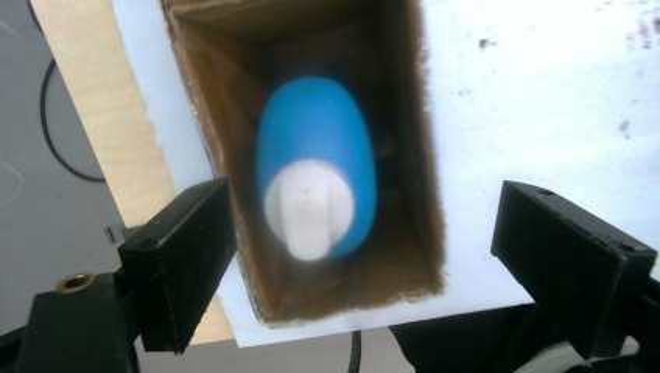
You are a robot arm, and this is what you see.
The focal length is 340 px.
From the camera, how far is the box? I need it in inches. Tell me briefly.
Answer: Looking through the camera, the box is about 7.3 inches away.
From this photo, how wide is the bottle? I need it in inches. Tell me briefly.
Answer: The real width of the bottle is roughly 2.0 inches.
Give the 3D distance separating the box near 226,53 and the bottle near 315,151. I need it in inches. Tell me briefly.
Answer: From the box near 226,53 to the bottle near 315,151 it is 3.8 inches.
